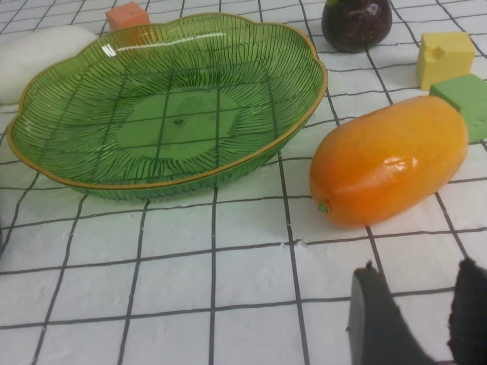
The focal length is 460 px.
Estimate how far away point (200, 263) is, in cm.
27.8
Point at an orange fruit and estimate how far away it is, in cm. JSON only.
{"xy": [389, 156], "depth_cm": 25.0}
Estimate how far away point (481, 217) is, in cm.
27.5
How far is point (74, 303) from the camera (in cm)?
27.1
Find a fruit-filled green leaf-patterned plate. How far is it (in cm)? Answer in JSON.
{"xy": [157, 115], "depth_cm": 40.7}
